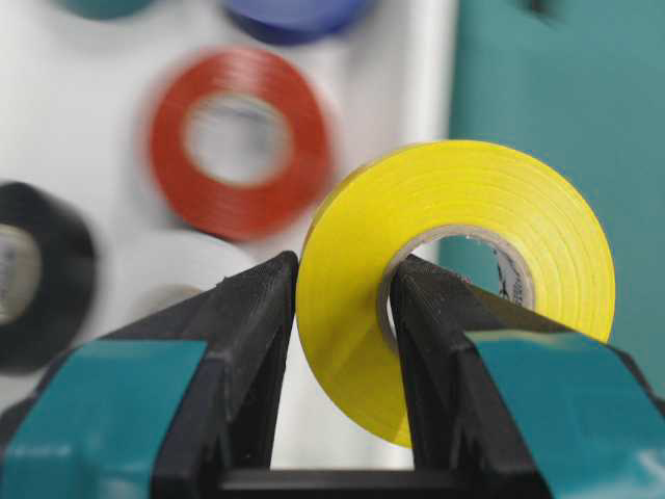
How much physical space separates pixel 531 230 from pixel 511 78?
0.547 feet

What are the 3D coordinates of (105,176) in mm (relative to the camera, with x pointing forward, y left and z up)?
(271, 89, 28)

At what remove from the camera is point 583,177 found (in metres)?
0.266

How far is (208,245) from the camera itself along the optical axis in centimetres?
24.4

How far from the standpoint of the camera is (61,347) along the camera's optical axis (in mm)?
236

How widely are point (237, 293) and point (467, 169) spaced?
0.050 m

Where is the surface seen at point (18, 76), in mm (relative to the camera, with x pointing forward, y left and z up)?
(281, 129, 72)

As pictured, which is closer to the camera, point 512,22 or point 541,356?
point 541,356

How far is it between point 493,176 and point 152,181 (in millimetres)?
158

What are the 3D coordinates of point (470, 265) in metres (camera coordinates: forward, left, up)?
(0.258, -0.058, -0.008)

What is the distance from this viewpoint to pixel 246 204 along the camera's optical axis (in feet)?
0.811

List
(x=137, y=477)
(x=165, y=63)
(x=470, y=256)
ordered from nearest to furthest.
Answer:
(x=137, y=477) → (x=470, y=256) → (x=165, y=63)

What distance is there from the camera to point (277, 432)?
0.248 metres

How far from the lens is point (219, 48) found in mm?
259

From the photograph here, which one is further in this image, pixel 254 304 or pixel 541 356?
pixel 254 304

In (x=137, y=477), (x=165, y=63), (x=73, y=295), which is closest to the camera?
(x=137, y=477)

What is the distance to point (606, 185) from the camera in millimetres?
265

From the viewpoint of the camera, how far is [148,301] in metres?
0.243

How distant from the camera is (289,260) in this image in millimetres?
141

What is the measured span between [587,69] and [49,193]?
0.226 m

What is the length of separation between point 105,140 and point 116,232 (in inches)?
1.59

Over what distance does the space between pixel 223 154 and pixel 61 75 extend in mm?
82
